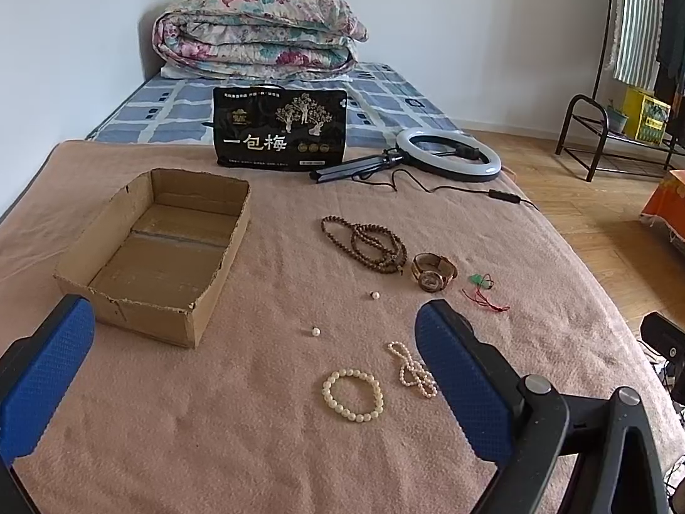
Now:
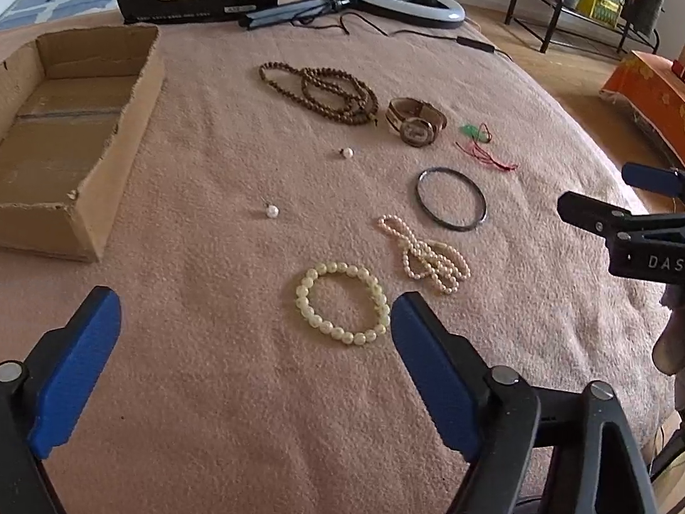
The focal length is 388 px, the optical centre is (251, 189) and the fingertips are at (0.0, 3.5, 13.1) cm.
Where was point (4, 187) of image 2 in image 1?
[124, 285]
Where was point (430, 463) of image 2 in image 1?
[394, 503]
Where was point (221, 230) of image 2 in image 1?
[280, 340]
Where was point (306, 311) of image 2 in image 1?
[327, 397]
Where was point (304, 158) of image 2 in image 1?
[344, 297]
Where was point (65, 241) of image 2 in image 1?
[177, 333]
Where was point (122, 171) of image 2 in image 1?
[217, 292]
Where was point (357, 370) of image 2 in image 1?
[354, 437]
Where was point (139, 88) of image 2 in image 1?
[235, 235]
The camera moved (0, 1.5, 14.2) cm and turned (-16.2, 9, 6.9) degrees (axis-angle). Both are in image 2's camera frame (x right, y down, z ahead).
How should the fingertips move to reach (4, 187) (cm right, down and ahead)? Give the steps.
In image 1: (124, 285)
Lens distortion: too large to triangulate
Estimated depth ≈ 28.7 cm
Right of the camera ≈ -21.4 cm
Down from the camera ≈ -0.1 cm
Offset = (right, down, depth) − fingertips = (-21.4, -0.1, 28.7) − (0.0, 3.5, 13.1) = (-21.4, -3.6, 15.6) cm
If I closed now, would that point be between the fingertips? no
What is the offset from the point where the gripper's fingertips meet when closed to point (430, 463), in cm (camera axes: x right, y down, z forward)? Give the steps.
In image 1: (394, 503)
Lens distortion: too large to triangulate
Estimated depth ≈ 16.2 cm
Right of the camera ≈ 10.2 cm
Down from the camera ≈ 15.6 cm
Offset = (right, down, depth) − fingertips = (10.2, 15.6, 16.2) − (0.0, 3.5, 13.1) = (10.2, 12.1, 3.1) cm
If I closed now, would that point be between the fingertips? no
